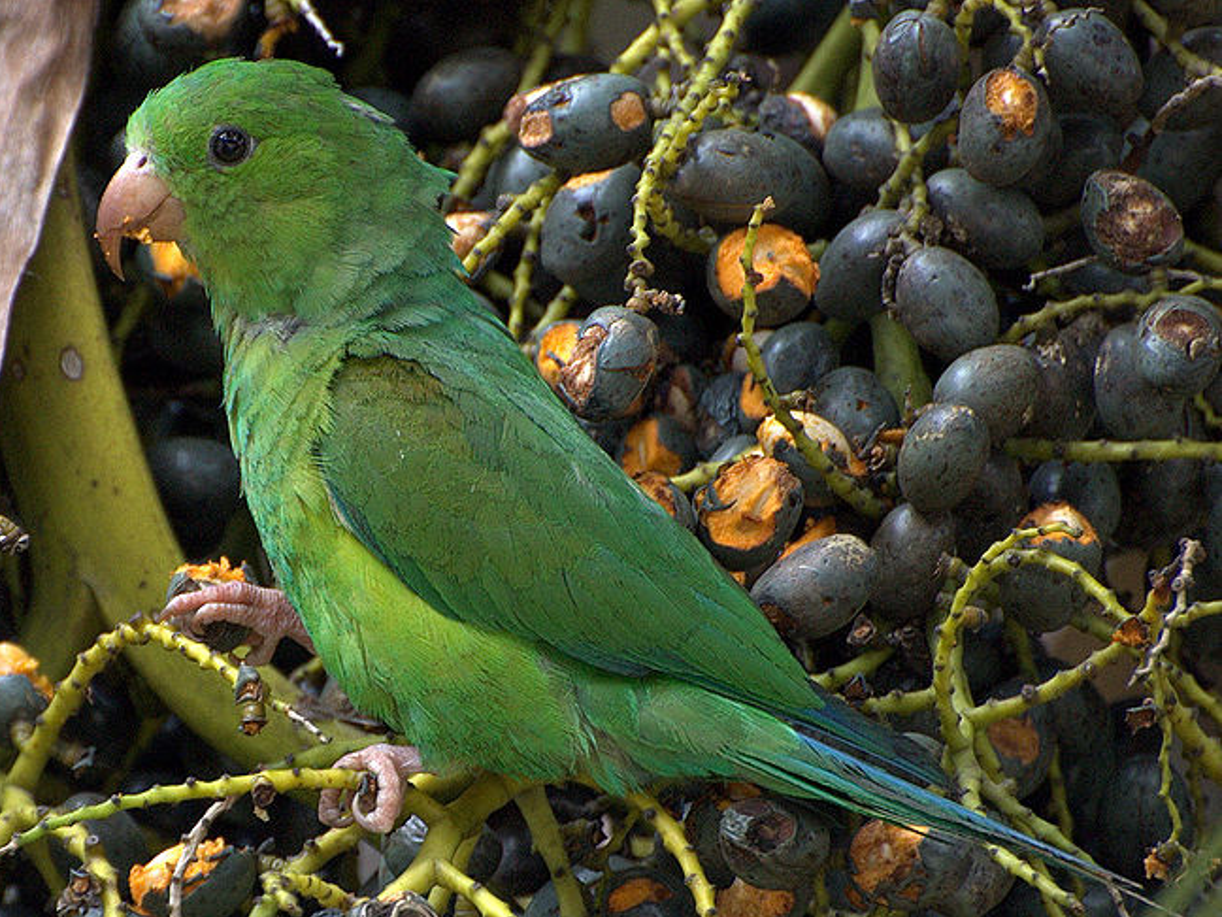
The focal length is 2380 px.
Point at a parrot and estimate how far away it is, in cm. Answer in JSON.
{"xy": [459, 489], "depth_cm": 41.2}
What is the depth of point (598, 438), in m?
0.429
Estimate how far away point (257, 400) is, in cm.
42.9
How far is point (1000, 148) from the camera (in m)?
0.394
